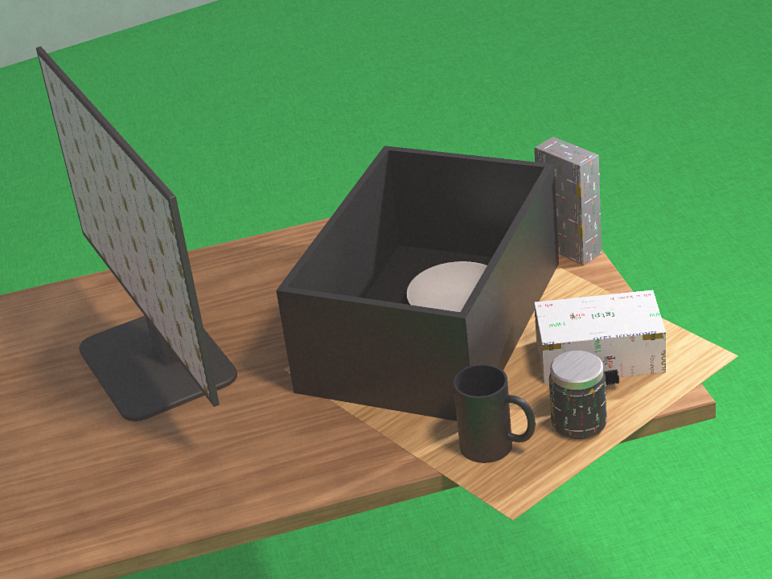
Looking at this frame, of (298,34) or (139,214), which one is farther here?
(298,34)

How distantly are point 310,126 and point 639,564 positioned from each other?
1.843 metres

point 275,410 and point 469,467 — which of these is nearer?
point 469,467

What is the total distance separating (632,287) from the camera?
11.375 feet

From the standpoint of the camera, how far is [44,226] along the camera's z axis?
3.943 m

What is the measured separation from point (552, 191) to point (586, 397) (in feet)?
1.301

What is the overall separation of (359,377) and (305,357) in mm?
79

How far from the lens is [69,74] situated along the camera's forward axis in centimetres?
464.9

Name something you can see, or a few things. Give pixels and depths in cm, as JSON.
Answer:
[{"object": "monitor", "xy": [141, 262], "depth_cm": 204.9}, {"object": "jar", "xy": [577, 395], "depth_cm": 193.5}]

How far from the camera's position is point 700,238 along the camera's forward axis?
11.804 ft

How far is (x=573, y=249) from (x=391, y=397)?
0.413 meters

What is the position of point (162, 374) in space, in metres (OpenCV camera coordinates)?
(-0.309, 0.118, 2.170)

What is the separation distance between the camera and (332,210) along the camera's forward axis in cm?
386.5

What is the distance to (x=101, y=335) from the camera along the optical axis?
2.262m

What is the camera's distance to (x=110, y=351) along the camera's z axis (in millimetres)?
2228

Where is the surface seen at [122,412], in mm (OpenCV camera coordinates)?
(-355, 166, 2110)

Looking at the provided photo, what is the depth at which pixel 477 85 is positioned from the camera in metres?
4.325

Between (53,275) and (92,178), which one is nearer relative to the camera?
(92,178)
